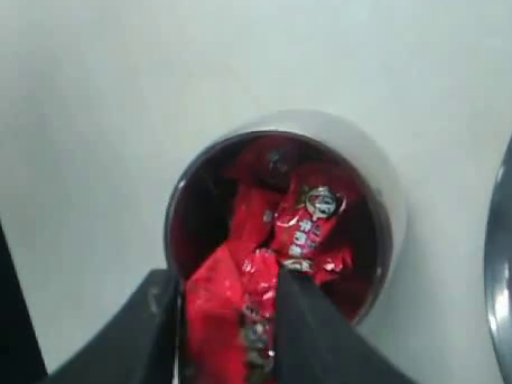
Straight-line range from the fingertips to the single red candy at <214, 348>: 1.3 centimetres.
